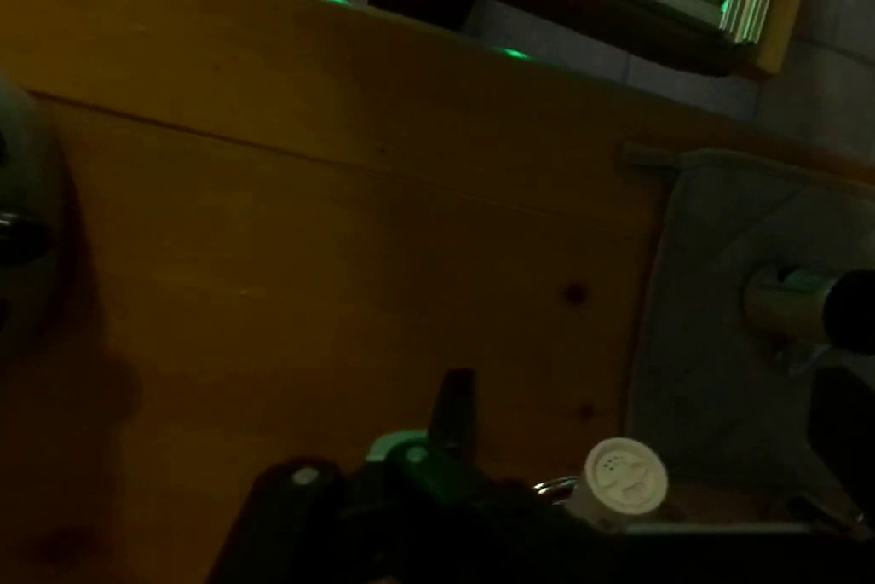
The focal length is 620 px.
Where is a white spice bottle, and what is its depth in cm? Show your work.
Position in the image: (626, 476)
Endpoints: (583, 466), (659, 506)
Span in pixels = √((659 − 583)² + (506 − 466)²) = 86 px
Physical span ≈ 4.0 cm
Distance = focal length × physical span / span in pixels = 620 × 4.0 / 86 = 28.8 cm
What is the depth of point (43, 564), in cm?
32.6
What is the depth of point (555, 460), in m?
0.394
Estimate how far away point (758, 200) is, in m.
0.395
